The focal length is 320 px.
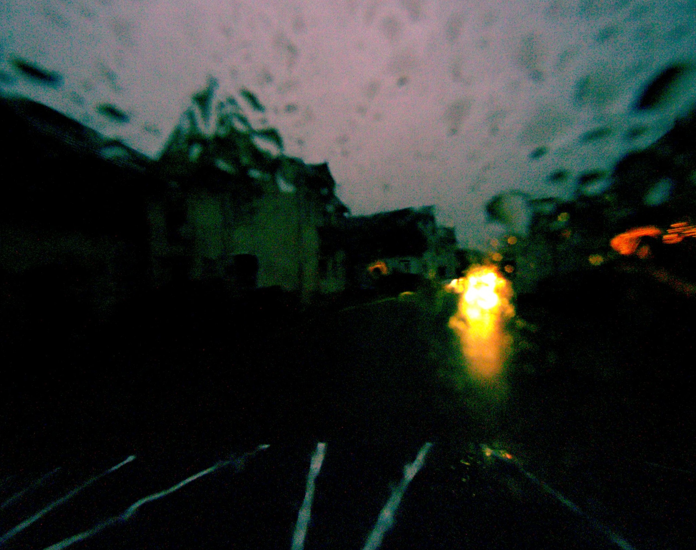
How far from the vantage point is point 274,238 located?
1461 centimetres

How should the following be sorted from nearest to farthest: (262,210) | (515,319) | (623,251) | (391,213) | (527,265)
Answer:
(623,251) → (515,319) → (262,210) → (527,265) → (391,213)

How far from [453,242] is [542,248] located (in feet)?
152

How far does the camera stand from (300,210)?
14.8m

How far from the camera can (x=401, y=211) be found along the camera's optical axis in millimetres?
43208

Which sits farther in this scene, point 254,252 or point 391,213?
point 391,213

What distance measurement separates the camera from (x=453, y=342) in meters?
8.78

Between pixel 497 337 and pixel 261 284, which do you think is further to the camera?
pixel 261 284

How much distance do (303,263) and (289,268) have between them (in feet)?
2.79

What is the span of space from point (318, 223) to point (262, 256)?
4.69 metres

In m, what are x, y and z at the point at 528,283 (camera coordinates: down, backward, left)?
(0.48, -17.72, -9.46)

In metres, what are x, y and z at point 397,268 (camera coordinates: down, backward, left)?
(-0.71, -38.33, -5.64)

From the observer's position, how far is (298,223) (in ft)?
47.8

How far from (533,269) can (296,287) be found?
1253cm

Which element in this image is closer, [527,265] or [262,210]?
[262,210]

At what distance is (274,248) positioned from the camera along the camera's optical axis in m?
14.6

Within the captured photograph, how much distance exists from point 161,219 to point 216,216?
10.7ft

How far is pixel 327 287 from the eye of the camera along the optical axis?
19580 millimetres

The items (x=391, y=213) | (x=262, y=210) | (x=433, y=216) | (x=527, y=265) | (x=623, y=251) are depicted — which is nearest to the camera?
(x=623, y=251)

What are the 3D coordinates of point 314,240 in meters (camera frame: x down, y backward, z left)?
(-1.85, -17.14, 1.90)

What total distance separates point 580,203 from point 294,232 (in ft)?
51.4

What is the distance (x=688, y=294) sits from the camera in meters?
10.1

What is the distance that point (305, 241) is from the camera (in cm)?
1545
